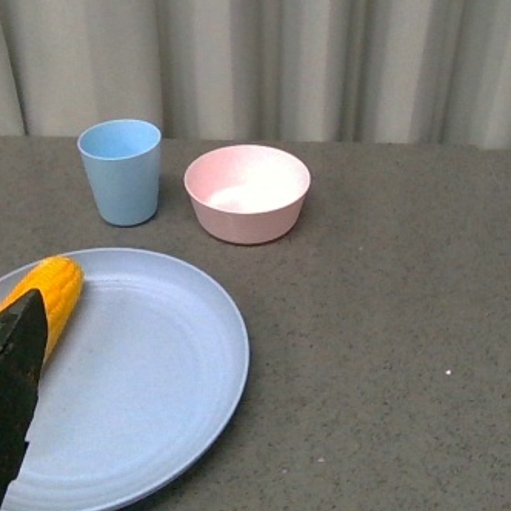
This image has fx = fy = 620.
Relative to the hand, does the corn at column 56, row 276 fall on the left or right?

left

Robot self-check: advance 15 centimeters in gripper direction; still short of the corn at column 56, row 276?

yep

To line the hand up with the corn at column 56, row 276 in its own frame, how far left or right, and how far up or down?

left 14.7 centimeters, down 23.7 centimeters

